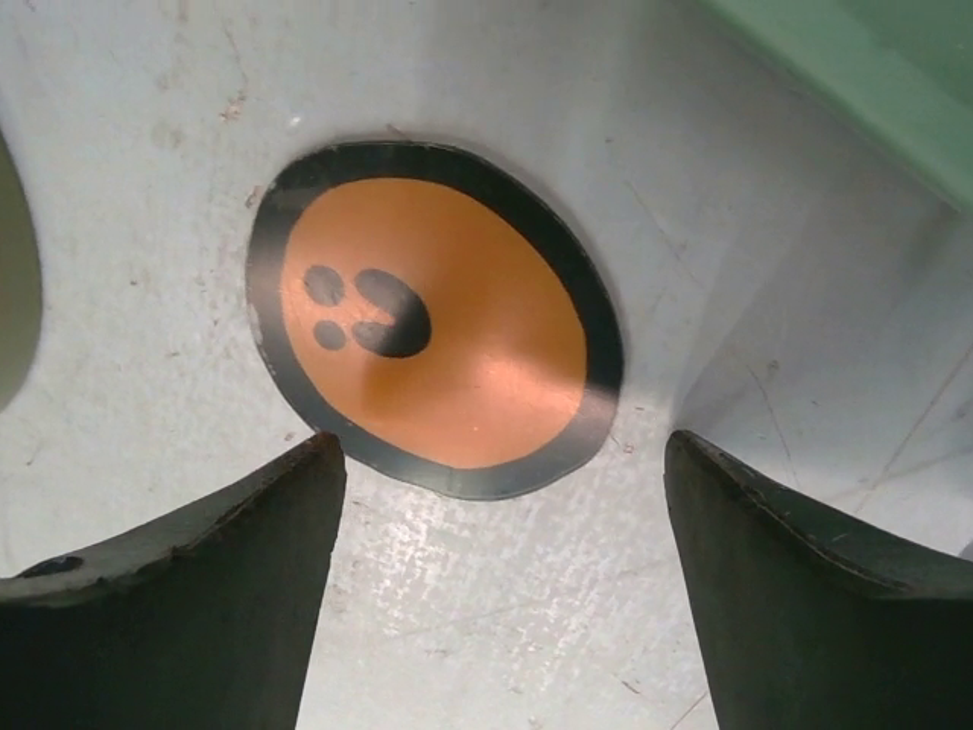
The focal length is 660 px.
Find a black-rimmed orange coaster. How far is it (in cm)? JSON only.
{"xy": [443, 349], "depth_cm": 14.7}
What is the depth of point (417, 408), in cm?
15.6
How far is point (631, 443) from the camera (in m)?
0.153
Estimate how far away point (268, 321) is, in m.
0.155
